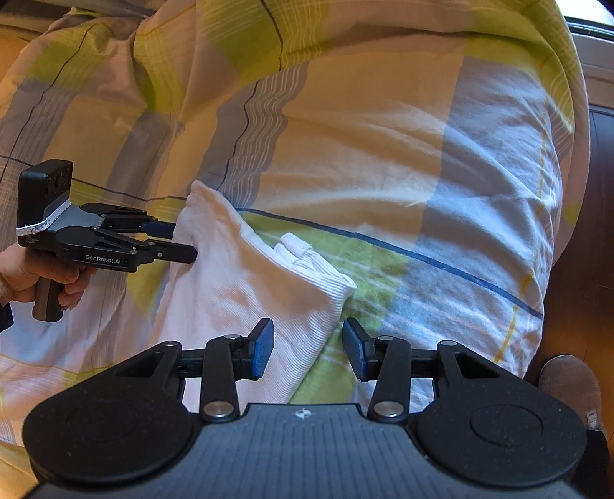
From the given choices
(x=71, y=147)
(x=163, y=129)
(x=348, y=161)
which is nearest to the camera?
(x=348, y=161)

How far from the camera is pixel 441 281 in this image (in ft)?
0.423

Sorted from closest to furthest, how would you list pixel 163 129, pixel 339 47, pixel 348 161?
pixel 348 161 < pixel 339 47 < pixel 163 129

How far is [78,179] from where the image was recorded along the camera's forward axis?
36.4 centimetres

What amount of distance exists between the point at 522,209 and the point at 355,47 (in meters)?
0.182

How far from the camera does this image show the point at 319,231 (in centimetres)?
17.6

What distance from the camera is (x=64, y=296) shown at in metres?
0.204

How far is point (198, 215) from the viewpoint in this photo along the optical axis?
263 millimetres

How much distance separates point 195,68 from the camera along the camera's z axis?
29.2 centimetres

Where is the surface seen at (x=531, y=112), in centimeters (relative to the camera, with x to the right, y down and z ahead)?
(13.1, -8.7, 11.0)

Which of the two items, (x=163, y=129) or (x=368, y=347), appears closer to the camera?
(x=368, y=347)

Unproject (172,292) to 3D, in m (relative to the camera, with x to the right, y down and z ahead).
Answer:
(-0.137, 0.031, 0.273)

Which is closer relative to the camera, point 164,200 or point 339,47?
point 339,47

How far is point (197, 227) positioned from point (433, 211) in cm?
21.0

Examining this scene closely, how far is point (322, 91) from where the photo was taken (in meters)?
0.198

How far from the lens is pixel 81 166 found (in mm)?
362

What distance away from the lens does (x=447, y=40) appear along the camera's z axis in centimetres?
14.0

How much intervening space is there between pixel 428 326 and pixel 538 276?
64 millimetres

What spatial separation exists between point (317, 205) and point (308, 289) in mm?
54

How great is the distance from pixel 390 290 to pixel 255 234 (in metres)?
0.110

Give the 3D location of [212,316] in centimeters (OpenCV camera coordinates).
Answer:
(-7.3, 4.2, 21.6)

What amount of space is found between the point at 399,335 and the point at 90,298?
501 mm

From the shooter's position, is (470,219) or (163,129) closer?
(470,219)
